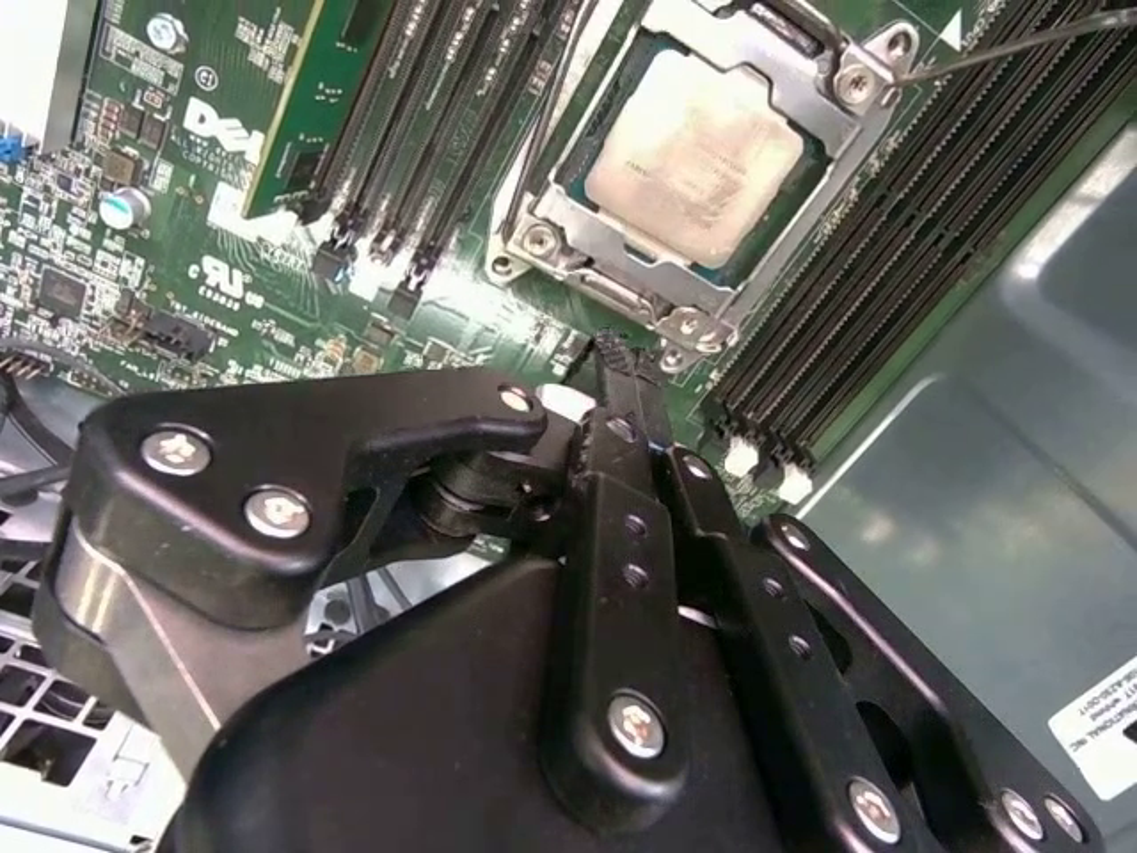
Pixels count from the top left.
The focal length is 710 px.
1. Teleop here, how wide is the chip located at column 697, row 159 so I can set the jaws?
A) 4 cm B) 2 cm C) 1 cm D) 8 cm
A
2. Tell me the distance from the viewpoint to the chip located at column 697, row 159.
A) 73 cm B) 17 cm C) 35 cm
B
